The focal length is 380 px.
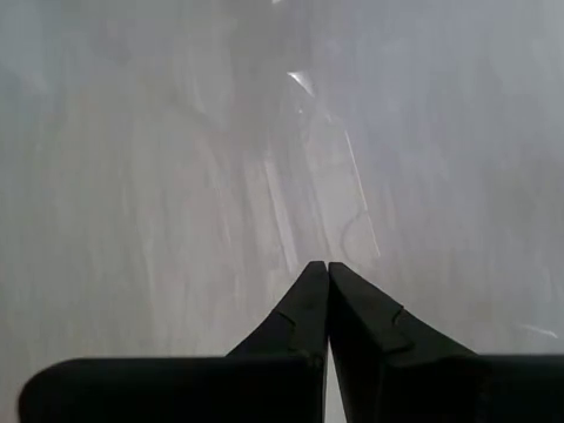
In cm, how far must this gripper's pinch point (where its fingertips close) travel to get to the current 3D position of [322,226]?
9.1

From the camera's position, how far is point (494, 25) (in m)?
0.192

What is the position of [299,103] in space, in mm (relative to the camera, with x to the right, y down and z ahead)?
(10, -60, 214)

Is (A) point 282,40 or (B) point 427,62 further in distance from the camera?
(A) point 282,40

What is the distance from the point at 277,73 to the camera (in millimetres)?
221

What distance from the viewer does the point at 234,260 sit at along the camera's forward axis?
20.9cm

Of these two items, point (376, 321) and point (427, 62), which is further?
point (427, 62)

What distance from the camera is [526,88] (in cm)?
18.3

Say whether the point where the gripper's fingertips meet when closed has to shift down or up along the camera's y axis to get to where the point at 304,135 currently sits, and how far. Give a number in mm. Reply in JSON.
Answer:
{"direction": "up", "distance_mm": 60}

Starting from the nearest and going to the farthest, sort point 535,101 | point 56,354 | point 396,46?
point 535,101
point 396,46
point 56,354

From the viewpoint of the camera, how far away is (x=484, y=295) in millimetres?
173

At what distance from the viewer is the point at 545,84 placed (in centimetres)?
18.1

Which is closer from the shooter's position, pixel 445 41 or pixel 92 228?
pixel 445 41

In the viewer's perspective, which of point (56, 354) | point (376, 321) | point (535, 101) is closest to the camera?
point (376, 321)

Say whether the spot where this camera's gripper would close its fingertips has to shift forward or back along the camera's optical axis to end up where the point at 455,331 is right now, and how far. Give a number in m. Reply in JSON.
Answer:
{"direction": "forward", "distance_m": 0.066}

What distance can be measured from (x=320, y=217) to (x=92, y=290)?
144mm

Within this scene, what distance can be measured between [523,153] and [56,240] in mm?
270

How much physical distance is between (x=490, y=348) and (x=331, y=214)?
0.316 feet

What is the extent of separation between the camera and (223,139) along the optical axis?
0.222 metres

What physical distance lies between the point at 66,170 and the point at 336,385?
211 mm

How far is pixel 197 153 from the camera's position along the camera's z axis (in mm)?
226

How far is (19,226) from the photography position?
0.252 metres

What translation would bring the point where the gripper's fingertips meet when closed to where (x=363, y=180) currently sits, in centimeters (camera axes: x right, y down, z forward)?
(2.9, -3.5, 8.8)

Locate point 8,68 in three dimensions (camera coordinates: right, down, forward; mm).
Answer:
(-199, -104, 280)

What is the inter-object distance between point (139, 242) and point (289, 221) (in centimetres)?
9.2

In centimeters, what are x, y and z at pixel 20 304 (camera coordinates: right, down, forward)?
(-16.5, 5.9, 24.2)

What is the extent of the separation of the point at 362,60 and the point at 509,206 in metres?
0.107
